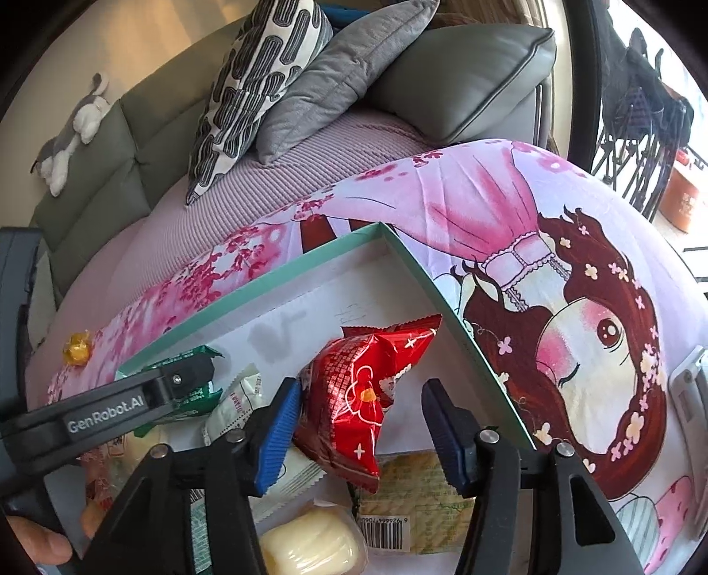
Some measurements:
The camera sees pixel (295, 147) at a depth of 0.366 meters.
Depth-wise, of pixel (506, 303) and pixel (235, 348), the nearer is pixel (506, 303).
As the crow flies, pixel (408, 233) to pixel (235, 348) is 0.162 meters.
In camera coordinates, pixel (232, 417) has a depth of 0.139 meters.
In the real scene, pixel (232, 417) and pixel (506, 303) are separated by 0.180 meters, point to point.
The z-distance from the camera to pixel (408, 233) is 0.208 meters.
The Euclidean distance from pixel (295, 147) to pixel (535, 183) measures 0.345 meters.
